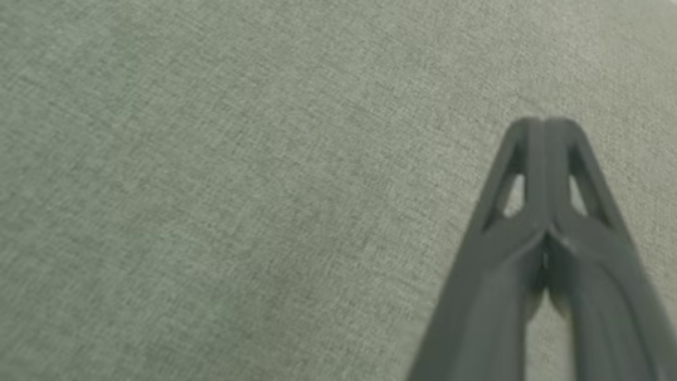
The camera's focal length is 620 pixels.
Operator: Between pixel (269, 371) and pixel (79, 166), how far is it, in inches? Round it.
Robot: Roughly 3 inches
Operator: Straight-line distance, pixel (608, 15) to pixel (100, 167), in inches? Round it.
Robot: Roughly 11 inches
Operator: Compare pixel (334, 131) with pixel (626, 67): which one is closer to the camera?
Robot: Pixel (334, 131)
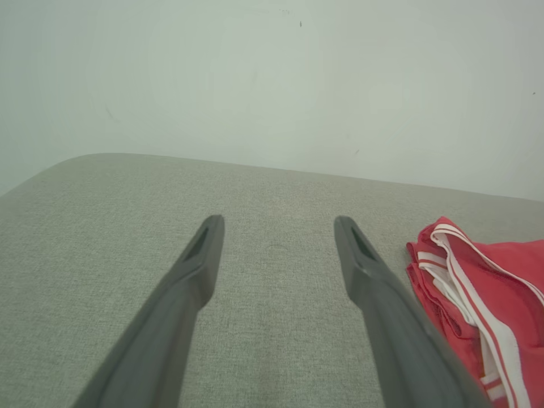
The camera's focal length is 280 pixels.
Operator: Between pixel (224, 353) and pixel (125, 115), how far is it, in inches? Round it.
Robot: Roughly 24 inches
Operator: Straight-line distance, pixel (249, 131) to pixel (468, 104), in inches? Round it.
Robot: Roughly 20 inches
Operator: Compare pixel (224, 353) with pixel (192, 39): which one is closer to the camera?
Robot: Pixel (224, 353)
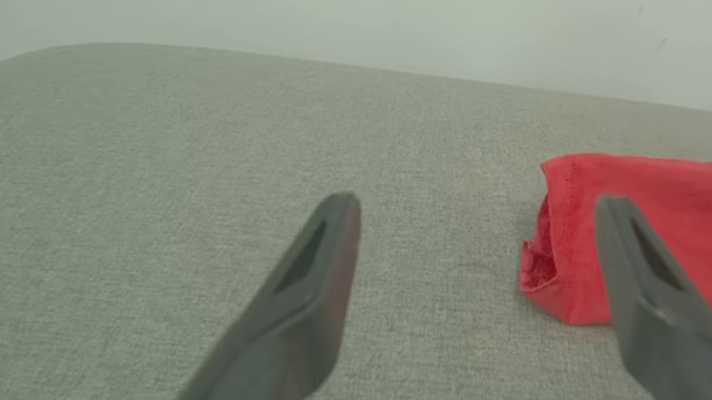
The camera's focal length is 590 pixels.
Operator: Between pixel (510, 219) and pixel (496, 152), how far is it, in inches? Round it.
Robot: Roughly 3 inches
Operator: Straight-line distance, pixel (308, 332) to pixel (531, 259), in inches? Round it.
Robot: Roughly 7 inches
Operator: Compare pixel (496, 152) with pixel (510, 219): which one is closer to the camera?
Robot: Pixel (510, 219)
